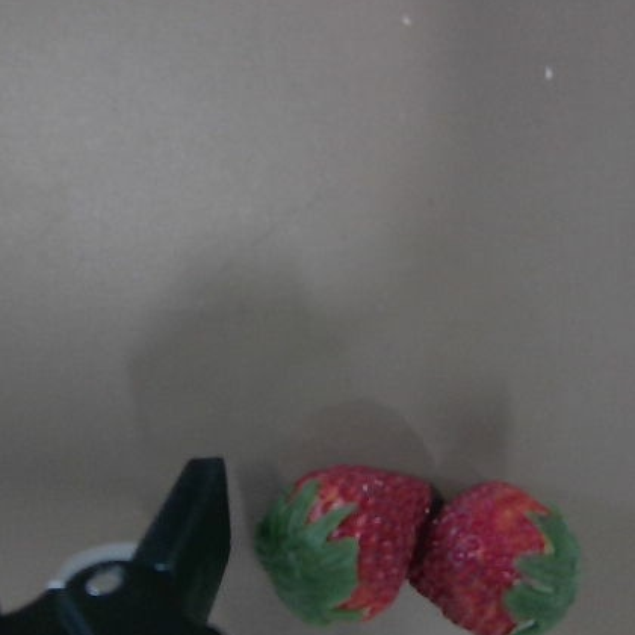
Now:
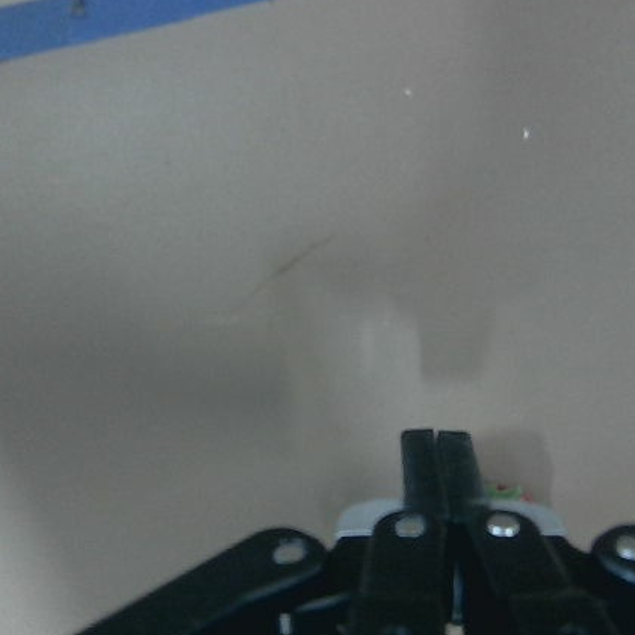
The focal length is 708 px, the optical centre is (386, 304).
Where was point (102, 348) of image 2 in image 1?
[41, 338]
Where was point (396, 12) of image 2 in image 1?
out of view
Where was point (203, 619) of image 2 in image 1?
on the gripper
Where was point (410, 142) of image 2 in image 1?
[409, 84]
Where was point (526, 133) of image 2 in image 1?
[549, 73]
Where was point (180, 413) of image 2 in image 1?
[139, 417]
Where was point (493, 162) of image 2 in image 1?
[509, 108]
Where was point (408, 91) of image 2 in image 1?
[406, 20]
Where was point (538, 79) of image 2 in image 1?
[562, 5]
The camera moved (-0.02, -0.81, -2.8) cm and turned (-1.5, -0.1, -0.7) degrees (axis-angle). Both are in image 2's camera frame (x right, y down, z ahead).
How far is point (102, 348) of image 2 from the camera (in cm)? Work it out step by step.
In image 1: (41, 338)
Lens distortion: small
With the camera's turn undone = (41, 338) rotated by (1.5, 0.1, 0.7) degrees = (43, 315)
Parallax in x = 43 − 102 = -59 px
Pixels from centre = 43 − 386 = -343 px
Depth = (focal length × move right − pixels from centre × move ahead) / parallax = (708 × (-0.02) − (-343) × (-2.8)) / (-59) = (-14.16 − 960.4) / (-59) = -974.56 / (-59) = 16.5 cm
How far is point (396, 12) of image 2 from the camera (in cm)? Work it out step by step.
In image 1: out of view, so can't triangulate
Depth by eye ≈ 14.8 cm
